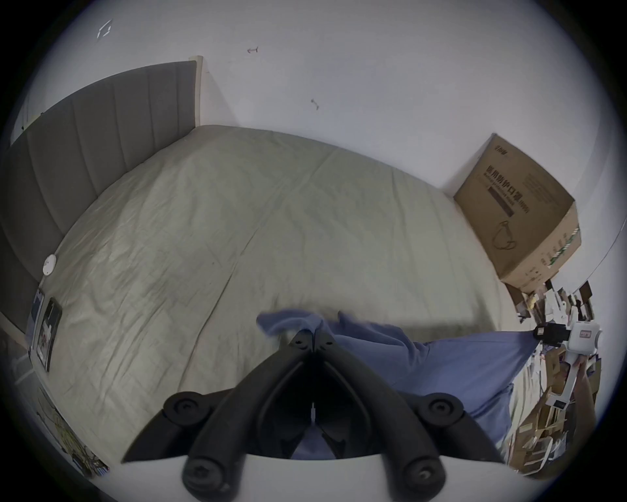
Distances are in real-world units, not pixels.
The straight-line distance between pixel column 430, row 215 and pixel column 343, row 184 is 34.7 cm.
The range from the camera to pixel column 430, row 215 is 58.3 cm.
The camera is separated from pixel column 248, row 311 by 24.2 cm.
